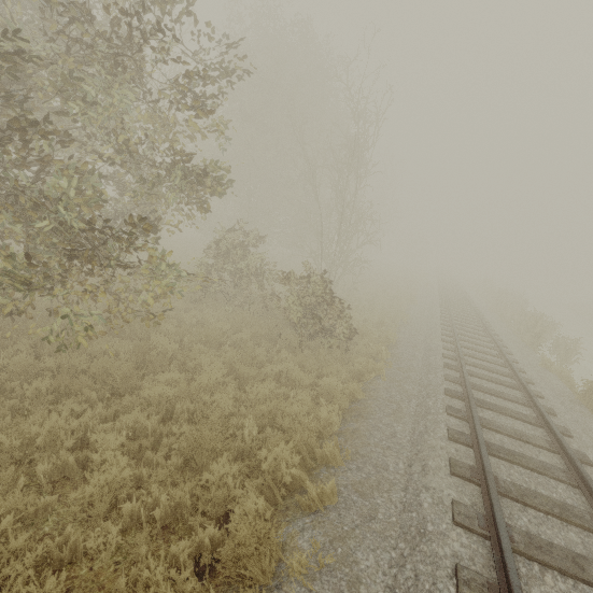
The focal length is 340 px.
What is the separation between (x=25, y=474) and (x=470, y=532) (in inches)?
220

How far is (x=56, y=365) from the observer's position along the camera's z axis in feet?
21.3

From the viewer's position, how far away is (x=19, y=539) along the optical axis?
321 centimetres

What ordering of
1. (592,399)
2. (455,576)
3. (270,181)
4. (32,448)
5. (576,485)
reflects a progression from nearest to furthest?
(455,576)
(32,448)
(576,485)
(592,399)
(270,181)

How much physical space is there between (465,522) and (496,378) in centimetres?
641

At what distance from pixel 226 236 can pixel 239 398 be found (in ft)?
22.2

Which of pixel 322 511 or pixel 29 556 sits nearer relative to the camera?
pixel 29 556

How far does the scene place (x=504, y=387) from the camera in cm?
901

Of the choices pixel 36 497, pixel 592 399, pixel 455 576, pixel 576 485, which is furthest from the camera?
pixel 592 399

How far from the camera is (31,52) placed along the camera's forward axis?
582cm

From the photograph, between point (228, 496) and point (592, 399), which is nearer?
point (228, 496)

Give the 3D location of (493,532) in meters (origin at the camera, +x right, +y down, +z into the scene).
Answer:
(2.32, 2.77, 4.04)

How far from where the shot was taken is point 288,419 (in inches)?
242

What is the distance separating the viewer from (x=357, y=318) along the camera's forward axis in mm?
14732

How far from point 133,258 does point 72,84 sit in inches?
504

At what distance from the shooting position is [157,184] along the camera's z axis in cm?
742

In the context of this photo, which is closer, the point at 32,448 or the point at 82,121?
the point at 32,448

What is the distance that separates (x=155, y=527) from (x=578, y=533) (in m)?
5.32

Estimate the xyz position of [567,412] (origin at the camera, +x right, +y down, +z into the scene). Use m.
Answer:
(6.90, 2.95, 8.64)

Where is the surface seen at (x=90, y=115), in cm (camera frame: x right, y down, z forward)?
(-361, -319, 611)

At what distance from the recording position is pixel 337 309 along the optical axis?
9646 millimetres

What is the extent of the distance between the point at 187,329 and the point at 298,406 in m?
4.04

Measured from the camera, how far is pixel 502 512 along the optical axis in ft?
13.6
